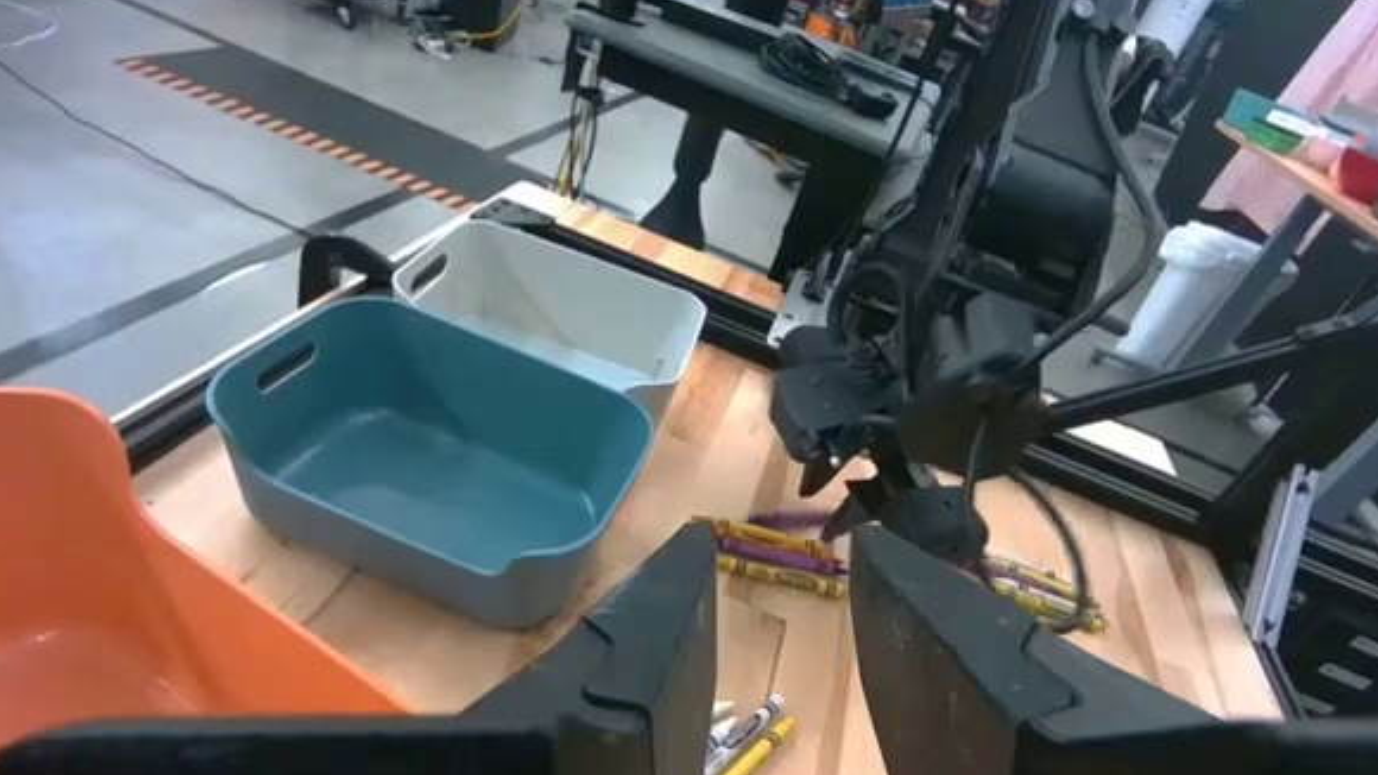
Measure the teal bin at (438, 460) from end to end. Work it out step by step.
Physical span ≈ 21.9 cm
Endpoints: (225, 369), (603, 529)
Span in the image = √((603 − 225)² + (529 − 369)²) = 410 px
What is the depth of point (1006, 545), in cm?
59.7
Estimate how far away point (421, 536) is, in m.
0.43
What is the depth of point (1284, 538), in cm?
62.0
